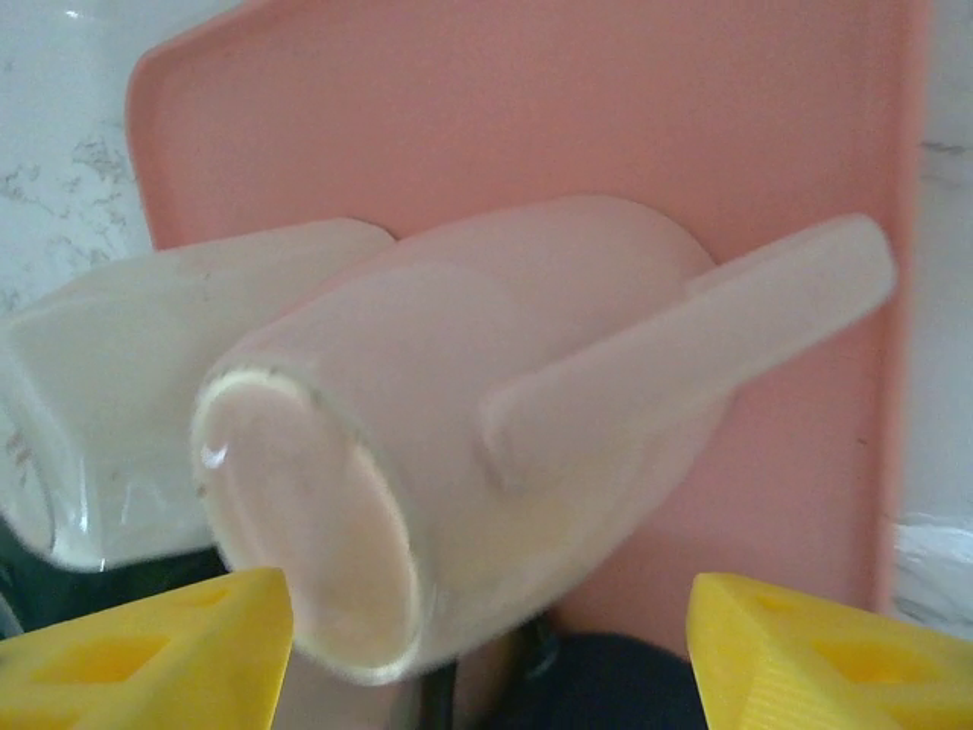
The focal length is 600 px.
Q1. Compute the distance from the fingertips to the pinkish-beige mug @ <441, 440>. No need to be exact. Spell it out.
A1. one inch

